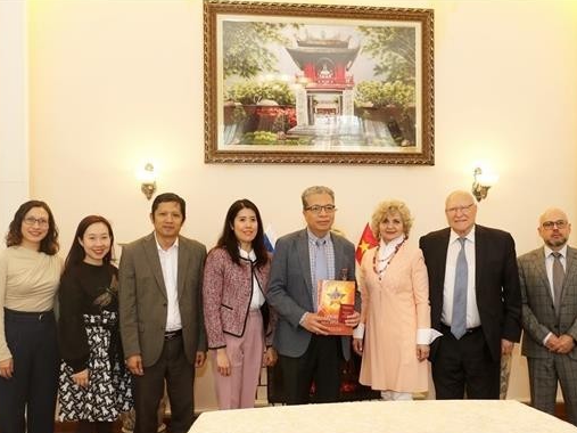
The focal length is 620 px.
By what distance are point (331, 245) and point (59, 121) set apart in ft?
8.65

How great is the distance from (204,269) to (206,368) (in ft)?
5.43

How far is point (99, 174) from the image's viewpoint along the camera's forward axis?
5075 millimetres

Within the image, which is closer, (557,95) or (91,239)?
(91,239)

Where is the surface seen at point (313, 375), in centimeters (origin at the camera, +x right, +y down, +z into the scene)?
(15, 96, 375)

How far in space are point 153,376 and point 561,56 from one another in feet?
14.2

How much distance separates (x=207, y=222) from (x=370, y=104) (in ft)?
5.59

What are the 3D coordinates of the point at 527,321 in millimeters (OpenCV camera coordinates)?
(1520, 670, 3872)

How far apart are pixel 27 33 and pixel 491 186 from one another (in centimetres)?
398

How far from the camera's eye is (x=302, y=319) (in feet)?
11.7

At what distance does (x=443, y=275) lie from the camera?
3761 mm

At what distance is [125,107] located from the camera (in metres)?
5.09

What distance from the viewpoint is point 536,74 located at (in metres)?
5.38

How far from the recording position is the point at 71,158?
16.6 feet

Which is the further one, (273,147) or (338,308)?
(273,147)

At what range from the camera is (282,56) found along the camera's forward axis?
17.0ft

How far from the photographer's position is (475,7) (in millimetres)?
5328

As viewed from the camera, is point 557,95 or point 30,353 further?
point 557,95

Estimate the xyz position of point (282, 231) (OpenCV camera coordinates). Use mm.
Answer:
(-47, 130, 5217)

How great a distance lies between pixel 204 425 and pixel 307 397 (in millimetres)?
1643

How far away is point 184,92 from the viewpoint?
513 centimetres
